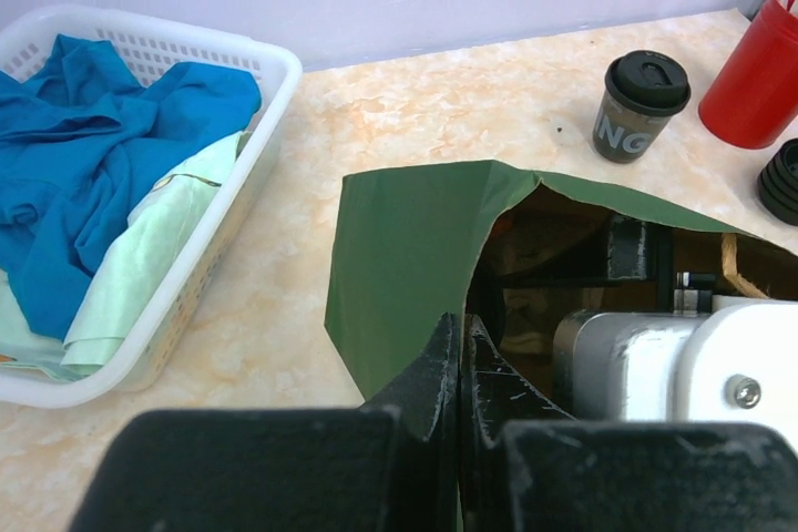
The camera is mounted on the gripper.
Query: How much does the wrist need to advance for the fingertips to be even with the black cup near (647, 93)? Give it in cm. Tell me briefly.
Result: Roughly 35.3 cm ahead of the tips.
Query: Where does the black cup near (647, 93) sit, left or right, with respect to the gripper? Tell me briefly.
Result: Right, that's it.
